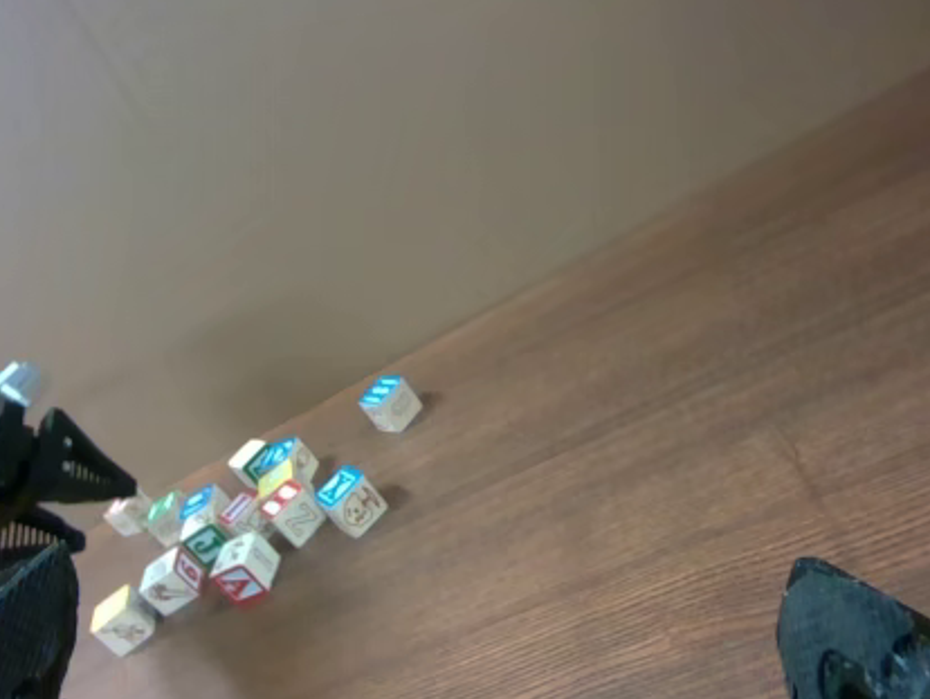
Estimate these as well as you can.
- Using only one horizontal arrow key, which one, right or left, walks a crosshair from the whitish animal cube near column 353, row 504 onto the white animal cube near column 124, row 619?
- Left.
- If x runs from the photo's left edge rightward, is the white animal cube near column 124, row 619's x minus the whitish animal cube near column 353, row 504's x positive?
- No.
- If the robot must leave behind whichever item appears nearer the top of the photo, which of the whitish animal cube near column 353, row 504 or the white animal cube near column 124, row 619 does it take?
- The white animal cube.
